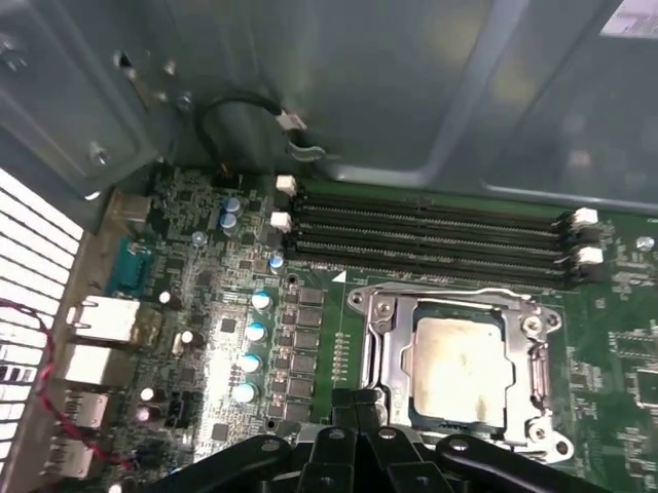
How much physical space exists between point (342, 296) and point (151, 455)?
105 mm

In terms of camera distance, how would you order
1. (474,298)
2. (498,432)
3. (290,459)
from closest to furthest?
(290,459) → (498,432) → (474,298)

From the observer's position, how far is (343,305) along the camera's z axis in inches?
7.69

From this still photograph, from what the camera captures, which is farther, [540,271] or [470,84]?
[540,271]

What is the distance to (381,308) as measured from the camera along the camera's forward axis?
7.49 inches

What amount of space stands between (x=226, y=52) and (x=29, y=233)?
94 millimetres

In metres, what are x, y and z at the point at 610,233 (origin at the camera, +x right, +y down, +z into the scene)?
(0.148, -0.009, 0.211)

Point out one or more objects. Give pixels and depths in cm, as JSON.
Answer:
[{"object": "cpu cover", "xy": [387, 339], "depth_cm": 18.5}]

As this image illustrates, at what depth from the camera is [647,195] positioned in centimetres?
20.3

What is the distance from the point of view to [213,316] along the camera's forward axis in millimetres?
192

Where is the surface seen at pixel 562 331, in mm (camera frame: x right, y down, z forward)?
(113, 38, 193)

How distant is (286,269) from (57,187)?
0.330 ft

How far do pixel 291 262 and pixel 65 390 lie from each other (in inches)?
4.28

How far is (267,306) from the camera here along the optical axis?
0.627 feet

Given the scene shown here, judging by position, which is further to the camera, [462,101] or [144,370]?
[144,370]

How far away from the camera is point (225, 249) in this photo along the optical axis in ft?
0.671

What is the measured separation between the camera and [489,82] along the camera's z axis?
0.147 metres

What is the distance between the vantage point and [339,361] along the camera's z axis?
18.6 centimetres
